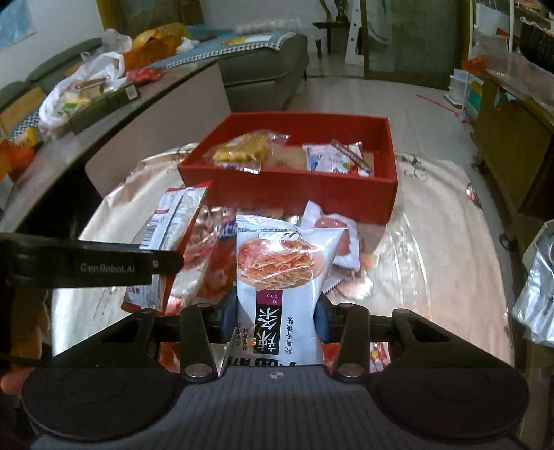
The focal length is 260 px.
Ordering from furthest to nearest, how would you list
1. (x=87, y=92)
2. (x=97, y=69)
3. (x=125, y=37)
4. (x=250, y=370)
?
(x=125, y=37), (x=97, y=69), (x=87, y=92), (x=250, y=370)

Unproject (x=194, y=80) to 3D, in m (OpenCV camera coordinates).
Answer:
(-0.232, -0.440, 0.616)

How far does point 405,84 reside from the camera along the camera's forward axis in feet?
4.64

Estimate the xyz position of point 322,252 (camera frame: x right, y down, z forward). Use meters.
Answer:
(0.024, 0.009, 0.129)

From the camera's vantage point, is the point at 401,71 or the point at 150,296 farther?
the point at 401,71

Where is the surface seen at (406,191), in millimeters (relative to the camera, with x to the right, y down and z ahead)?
(192, -63, 344)

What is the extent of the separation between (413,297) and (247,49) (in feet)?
2.99

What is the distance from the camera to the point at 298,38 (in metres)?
1.00

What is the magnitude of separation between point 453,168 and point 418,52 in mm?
1607

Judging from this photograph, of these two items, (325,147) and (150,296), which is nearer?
(150,296)

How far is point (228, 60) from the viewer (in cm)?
77.5

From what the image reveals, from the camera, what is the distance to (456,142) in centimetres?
88.9

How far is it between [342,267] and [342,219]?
2.62 inches

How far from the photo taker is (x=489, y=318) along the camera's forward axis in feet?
0.66

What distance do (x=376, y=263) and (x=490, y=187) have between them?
31.59 inches

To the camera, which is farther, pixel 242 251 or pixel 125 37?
pixel 125 37

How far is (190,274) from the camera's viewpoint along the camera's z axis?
297mm

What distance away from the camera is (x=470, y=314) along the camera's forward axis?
0.696ft

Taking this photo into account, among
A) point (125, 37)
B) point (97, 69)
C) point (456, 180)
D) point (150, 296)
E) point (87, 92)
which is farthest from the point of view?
point (125, 37)

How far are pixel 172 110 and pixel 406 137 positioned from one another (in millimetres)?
904

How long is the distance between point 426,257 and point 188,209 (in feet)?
0.86

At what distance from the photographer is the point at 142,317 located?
3.20 inches

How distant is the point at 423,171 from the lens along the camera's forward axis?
37.2 centimetres
